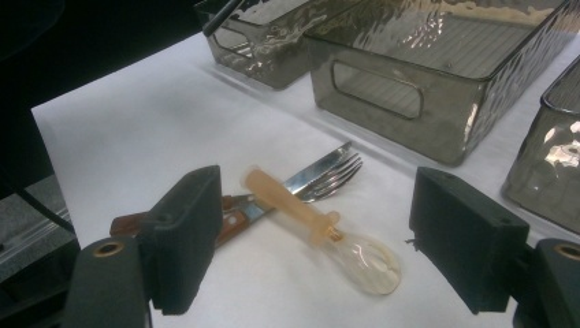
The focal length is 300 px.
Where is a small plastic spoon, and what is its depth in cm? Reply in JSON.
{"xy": [370, 261], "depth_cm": 18.2}
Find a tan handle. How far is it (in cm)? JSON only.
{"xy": [268, 190], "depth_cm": 21.8}
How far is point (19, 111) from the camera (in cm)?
100.3
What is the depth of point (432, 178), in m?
0.088
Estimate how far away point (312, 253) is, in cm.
19.7
